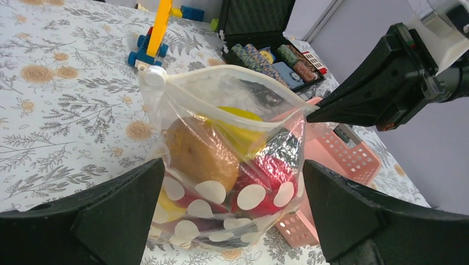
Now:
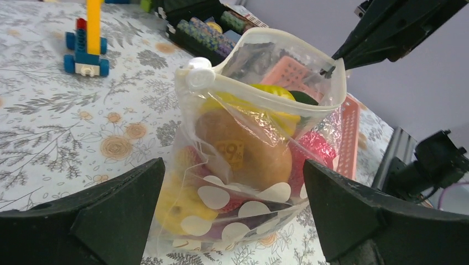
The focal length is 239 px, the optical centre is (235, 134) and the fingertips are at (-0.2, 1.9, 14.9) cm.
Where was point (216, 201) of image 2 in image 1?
[174, 193]
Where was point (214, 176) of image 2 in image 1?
[173, 169]
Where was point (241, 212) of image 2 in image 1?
[190, 209]
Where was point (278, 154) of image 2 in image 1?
[220, 160]
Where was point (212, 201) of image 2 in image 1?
[171, 193]
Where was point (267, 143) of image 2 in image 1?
[210, 147]
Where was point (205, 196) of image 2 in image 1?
[167, 186]
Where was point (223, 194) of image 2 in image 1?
[179, 187]
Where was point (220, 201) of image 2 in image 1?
[177, 194]
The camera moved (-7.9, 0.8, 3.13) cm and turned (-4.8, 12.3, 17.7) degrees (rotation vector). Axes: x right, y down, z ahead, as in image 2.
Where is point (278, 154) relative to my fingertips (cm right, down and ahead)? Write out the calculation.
Match in image 1: (220, 160)
Lens distortion: small
Corrected for the turn = (220, 160) rotated by (4.8, -12.3, -17.7) degrees = (174, 152)
Parallax in x = 174 - 278 = -104 px
Pixels from centre = 174 - 235 = -61 px
Depth = (focal length · move right - pixels from centre · move ahead) / parallax = (239 · (-7.9) - (-61) · 3.13) / (-104) = (-1888.1 - (-190.93)) / (-104) = -1697.17 / (-104) = 16.3 cm
Right of the camera = (x - centre x) · depth / focal length = (278 - 235) · 16.3 / 239 = 2.9 cm
Down from the camera = (y - centre y) · depth / focal length = (154 - 134) · 16.3 / 239 = 1.4 cm
Offset = (right, down, depth) - fingertips = (2.9, 1.4, 16.3) - (-0.2, 1.9, 14.9) = (3.1, -0.5, 1.4) cm
Is that point where the fingertips would close? maybe
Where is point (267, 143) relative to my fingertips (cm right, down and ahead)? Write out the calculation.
Match in image 1: (210, 147)
Lens distortion: small
Corrected for the turn = (210, 147) rotated by (4.8, -12.3, -17.7) degrees = (159, 143)
Parallax in x = 159 - 267 = -108 px
Pixels from centre = 159 - 235 = -76 px
Depth = (focal length · move right - pixels from centre · move ahead) / parallax = (239 · (-7.9) - (-76) · 3.13) / (-108) = (-1888.1 - (-237.88)) / (-108) = -1650.22 / (-108) = 15.3 cm
Right of the camera = (x - centre x) · depth / focal length = (267 - 235) · 15.3 / 239 = 2.0 cm
Down from the camera = (y - centre y) · depth / focal length = (143 - 134) · 15.3 / 239 = 0.6 cm
Offset = (right, down, depth) - fingertips = (2.0, 0.6, 15.3) - (-0.2, 1.9, 14.9) = (2.2, -1.3, 0.4) cm
Is that point where the fingertips would close? maybe
